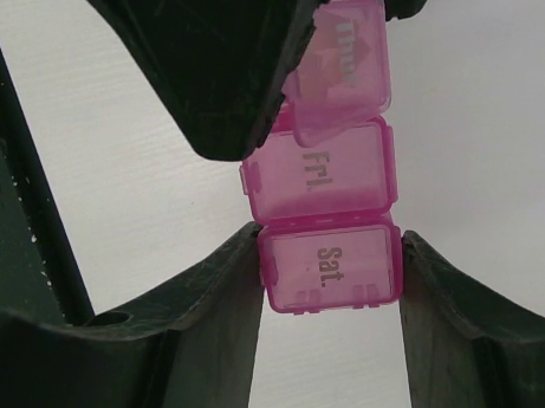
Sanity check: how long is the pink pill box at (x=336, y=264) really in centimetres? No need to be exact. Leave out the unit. 4
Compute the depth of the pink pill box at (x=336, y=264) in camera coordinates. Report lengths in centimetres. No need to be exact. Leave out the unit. 13
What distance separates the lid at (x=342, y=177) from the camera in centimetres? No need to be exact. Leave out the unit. 12
